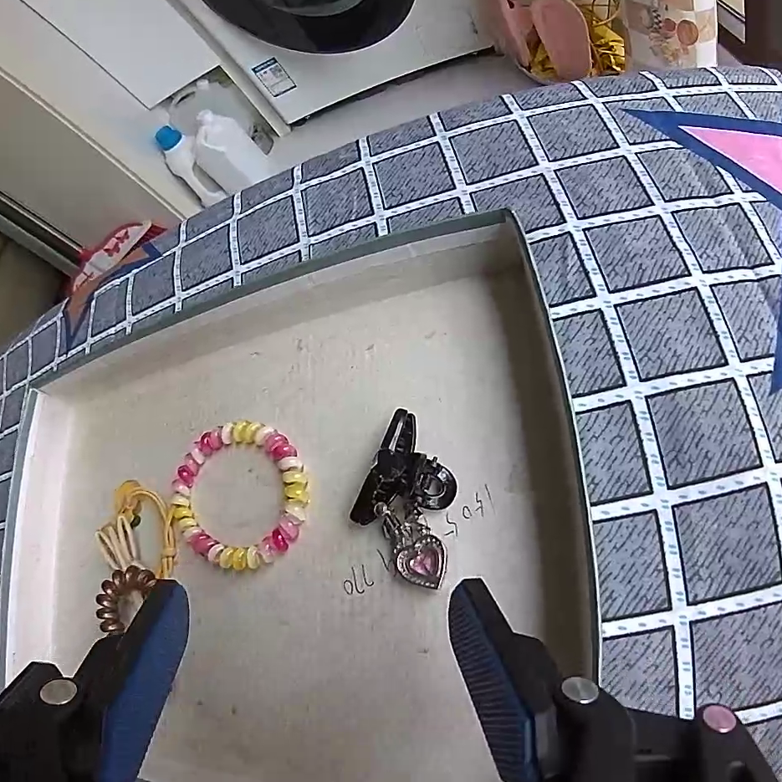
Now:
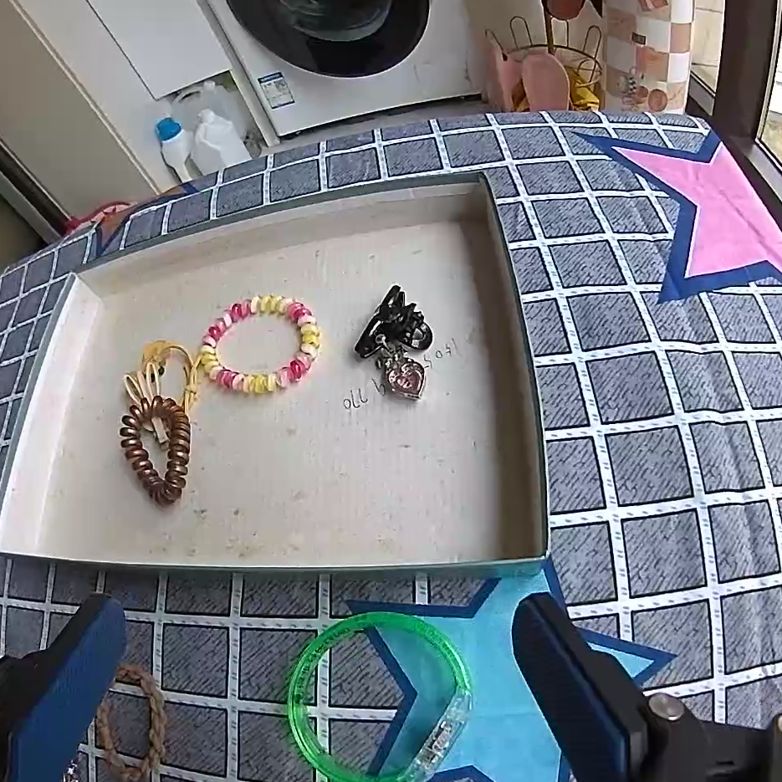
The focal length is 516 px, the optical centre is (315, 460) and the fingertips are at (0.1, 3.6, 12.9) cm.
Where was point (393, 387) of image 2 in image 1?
[404, 571]
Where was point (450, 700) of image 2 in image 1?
out of view
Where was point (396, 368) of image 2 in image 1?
[408, 545]
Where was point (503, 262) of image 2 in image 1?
[548, 350]
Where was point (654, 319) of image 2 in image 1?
[766, 423]
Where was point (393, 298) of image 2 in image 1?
[398, 430]
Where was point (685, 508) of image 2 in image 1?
[777, 714]
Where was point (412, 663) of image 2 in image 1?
out of view
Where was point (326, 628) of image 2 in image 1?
out of view
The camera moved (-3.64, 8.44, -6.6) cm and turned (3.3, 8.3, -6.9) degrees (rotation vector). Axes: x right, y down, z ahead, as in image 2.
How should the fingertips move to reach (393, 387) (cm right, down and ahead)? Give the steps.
Same point in image 1: (404, 571)
Lens distortion: small
Corrected for the turn = (404, 571) rotated by (-3.3, -8.3, 6.9) degrees = (314, 606)
Parallax in y = 606 − 387 = 219 px
Pixels from centre = 606 − 460 = 146 px
Depth = (focal length × move down − pixels from centre × move ahead) / parallax = (516 × 8.44 − 146 × (-6.6)) / 219 = (4355.04 − (-963.6)) / 219 = 5318.64 / 219 = 24.3 cm
Right of the camera = (x − centre x) × depth / focal length = (393 − 315) × 24.3 / 516 = 3.7 cm
Down from the camera = (y − centre y) × depth / focal length = (387 − 460) × 24.3 / 516 = -3.4 cm
From the fingertips = (right, down, depth) − fingertips = (3.7, -3.4, 24.3) − (0.1, 3.6, 12.9) = (3.6, -7.0, 11.4) cm
Between the fingers? no
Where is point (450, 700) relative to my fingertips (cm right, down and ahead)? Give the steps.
Same point in image 1: out of view, so can't triangulate
Estimated depth ≈ 17.8 cm
Right of the camera ≈ 5.2 cm
Down from the camera ≈ 9.2 cm
From the fingertips = (right, down, depth) − fingertips = (5.2, 9.2, 17.8) − (0.1, 3.6, 12.9) = (5.1, 5.6, 4.9) cm
Between the fingers? no
